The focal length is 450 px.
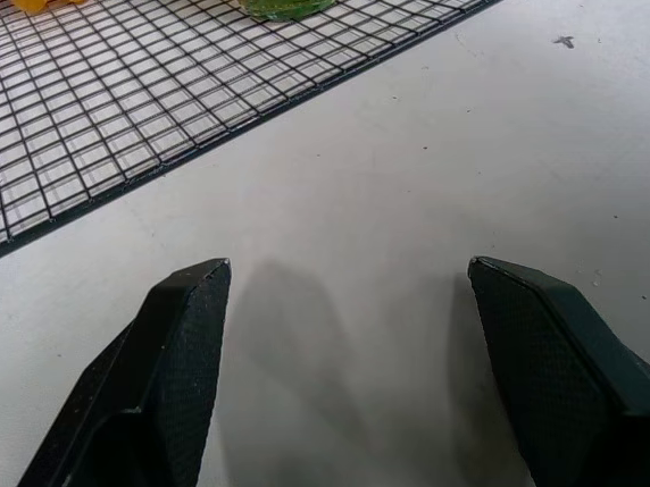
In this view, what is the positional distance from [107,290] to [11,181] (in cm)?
7.3

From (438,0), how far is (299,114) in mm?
95

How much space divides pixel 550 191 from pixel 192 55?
0.160 m

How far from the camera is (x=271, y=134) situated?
15.5 centimetres

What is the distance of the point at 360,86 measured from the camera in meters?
0.167

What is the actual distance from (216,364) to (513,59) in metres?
0.149

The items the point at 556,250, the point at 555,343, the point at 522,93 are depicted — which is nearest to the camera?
the point at 555,343

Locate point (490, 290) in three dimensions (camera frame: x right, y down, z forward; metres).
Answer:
(0.035, 0.010, 0.096)

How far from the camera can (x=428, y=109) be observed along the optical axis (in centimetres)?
15.3

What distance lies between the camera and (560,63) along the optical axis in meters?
0.161

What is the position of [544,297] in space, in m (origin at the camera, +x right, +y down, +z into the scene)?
(0.036, 0.009, 0.075)

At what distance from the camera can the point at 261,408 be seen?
0.095 meters

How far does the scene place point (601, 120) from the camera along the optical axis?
0.139 m

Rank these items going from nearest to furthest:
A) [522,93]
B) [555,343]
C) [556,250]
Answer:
[555,343] → [556,250] → [522,93]

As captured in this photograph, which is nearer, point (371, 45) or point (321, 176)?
point (321, 176)

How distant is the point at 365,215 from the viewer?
126 mm

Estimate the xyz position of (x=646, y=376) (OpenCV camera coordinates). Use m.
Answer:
(0.043, 0.018, 0.062)

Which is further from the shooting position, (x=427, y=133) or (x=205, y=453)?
(x=427, y=133)

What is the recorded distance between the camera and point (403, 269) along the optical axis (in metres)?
0.114

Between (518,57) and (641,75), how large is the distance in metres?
0.039

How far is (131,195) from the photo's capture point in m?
0.143

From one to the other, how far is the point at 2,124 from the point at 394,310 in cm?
18.0

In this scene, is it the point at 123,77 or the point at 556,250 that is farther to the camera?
the point at 123,77
